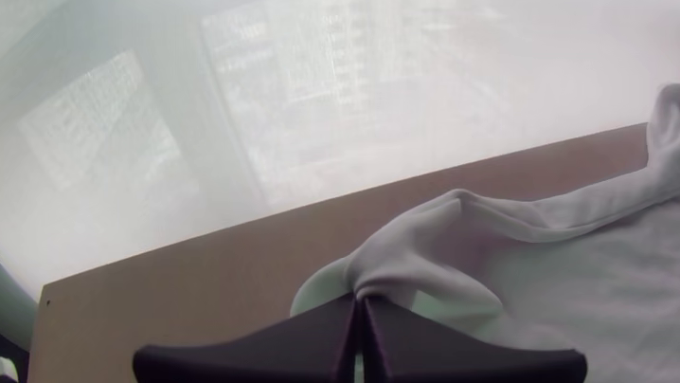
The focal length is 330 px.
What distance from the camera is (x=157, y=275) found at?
229 mm

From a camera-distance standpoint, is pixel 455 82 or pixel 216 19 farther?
pixel 455 82

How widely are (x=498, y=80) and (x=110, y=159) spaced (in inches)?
22.97

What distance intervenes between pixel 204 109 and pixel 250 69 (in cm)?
7.8

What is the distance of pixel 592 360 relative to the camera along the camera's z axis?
0.436 feet

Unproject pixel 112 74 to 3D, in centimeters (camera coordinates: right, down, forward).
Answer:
(-28.3, -15.1, 31.5)

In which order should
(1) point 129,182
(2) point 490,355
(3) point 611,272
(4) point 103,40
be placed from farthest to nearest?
(1) point 129,182 > (4) point 103,40 > (3) point 611,272 > (2) point 490,355

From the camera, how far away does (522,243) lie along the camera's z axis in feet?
0.636

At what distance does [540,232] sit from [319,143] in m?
0.324

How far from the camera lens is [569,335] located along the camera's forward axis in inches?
5.89

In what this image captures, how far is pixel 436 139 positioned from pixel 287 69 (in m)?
0.244

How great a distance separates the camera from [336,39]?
377 millimetres

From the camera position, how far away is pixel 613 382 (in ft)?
0.388

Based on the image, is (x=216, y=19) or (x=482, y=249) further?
(x=216, y=19)

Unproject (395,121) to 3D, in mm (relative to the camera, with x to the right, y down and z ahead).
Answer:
(78, -100, 457)

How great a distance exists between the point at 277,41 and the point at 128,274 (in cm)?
30.1

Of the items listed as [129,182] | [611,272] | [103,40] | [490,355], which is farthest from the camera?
[129,182]

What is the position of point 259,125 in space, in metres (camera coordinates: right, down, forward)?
(-0.106, -0.088, 0.419)

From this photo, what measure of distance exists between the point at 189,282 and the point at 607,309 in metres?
0.300

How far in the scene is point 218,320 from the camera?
19.6cm

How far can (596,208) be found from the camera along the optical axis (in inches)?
7.60

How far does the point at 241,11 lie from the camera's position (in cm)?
32.9

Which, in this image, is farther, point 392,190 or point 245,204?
point 245,204
